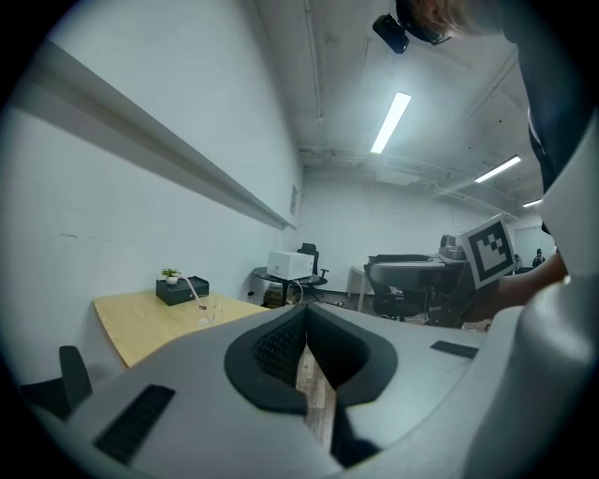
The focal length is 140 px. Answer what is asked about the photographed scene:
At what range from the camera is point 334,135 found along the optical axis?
2.178 meters

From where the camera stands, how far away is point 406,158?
87.32 inches

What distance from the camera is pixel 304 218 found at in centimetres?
335.3

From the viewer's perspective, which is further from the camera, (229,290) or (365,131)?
(365,131)

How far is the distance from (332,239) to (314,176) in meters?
1.643

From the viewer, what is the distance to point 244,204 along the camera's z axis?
1.346 metres

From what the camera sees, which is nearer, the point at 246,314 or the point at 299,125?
the point at 246,314

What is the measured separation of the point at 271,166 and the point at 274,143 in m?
0.289

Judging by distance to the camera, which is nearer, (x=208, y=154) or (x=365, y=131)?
(x=208, y=154)

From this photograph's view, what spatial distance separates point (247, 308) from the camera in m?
0.645

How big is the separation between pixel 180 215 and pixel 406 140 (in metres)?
3.305

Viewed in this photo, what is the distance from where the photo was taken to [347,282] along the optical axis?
3086 mm

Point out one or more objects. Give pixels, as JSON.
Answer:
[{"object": "cup", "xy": [206, 310]}]

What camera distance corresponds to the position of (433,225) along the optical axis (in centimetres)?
283.2

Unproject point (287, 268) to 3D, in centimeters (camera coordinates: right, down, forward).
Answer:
(-13.3, 29.1, 128.7)

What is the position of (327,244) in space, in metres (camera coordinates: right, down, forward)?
(0.577, 0.160, 3.222)

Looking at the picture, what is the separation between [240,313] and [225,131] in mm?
1047

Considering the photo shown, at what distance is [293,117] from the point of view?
1.835 m
